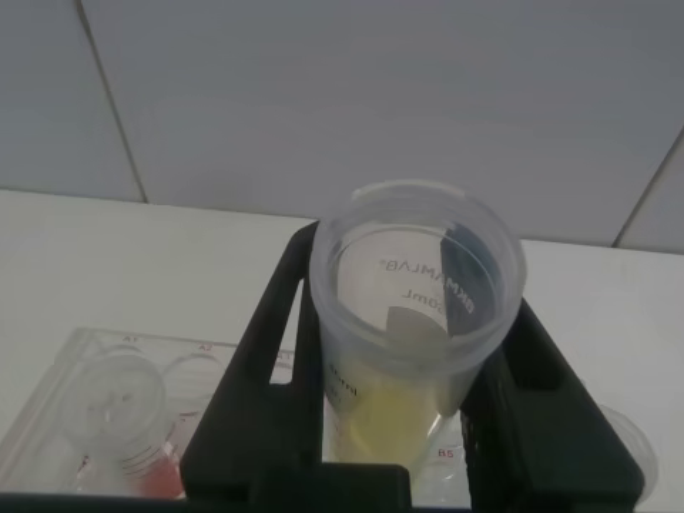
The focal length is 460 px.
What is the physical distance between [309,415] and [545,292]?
12.23 inches

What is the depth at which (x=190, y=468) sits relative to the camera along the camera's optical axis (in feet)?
0.212

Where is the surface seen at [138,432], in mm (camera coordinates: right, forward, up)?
(-63, 143, -55)

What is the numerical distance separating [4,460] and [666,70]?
1.463ft

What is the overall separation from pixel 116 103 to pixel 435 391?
347 mm

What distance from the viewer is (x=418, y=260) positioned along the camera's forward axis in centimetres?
11.0

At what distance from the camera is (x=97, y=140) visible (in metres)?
0.369

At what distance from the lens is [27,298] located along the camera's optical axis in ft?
1.098

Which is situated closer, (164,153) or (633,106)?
(633,106)

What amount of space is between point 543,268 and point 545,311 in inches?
1.75

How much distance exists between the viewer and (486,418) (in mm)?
79

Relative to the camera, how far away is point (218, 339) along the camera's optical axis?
0.310 meters

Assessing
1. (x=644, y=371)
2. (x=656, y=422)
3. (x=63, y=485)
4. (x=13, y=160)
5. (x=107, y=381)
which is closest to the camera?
(x=107, y=381)

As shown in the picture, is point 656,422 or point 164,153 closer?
point 656,422

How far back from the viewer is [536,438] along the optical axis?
0.224ft

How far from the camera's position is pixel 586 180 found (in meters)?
0.339

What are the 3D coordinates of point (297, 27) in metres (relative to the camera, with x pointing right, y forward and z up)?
(-0.028, 0.292, 0.144)

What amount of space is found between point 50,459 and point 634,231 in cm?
43.1

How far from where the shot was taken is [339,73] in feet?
1.011

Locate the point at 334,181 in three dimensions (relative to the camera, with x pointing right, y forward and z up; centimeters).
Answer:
(-0.6, 36.7, 5.9)

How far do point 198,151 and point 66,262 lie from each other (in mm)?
135

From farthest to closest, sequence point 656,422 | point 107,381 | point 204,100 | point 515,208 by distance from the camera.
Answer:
point 515,208, point 204,100, point 656,422, point 107,381
